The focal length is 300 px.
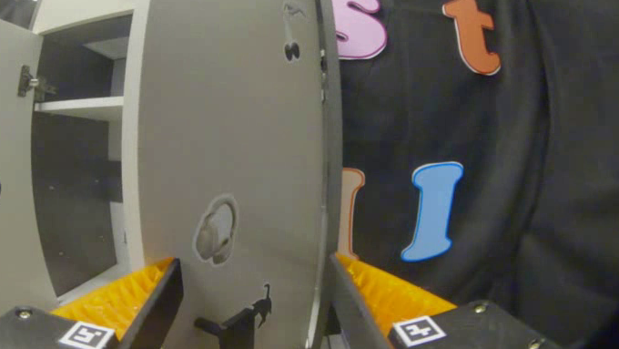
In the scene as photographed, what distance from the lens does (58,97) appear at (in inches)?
15.70

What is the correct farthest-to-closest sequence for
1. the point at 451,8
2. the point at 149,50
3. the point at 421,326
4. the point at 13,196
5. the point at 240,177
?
the point at 451,8
the point at 13,196
the point at 240,177
the point at 149,50
the point at 421,326

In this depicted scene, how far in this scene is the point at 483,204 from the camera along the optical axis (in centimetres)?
71.5

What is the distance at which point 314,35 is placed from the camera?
0.328 m

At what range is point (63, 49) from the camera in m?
0.378

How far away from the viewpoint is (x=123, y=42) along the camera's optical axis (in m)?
0.442

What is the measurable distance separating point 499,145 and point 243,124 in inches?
29.70

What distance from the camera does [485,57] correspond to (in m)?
0.655

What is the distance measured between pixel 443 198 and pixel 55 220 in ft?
2.915

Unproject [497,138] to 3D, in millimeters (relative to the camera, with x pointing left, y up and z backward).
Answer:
(-523, 90, -687)

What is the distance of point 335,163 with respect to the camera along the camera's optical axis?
348mm

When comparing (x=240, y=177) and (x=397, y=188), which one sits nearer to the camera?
(x=240, y=177)

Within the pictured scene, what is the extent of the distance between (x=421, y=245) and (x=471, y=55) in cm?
58.4

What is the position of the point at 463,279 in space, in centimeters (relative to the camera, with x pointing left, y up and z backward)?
(-48.2, -36.8, -76.3)

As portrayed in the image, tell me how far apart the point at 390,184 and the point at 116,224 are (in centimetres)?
70.4

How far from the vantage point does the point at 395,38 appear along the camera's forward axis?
648 millimetres

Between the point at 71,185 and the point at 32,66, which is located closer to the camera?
the point at 32,66

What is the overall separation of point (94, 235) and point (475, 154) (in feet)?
3.219

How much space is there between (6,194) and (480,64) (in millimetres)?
1090

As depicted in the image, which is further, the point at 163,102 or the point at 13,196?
the point at 13,196

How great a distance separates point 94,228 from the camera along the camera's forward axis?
0.557m

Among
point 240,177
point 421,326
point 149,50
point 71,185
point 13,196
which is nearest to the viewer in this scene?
point 421,326

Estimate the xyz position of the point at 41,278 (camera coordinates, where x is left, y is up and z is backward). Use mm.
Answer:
(477, -251, -349)
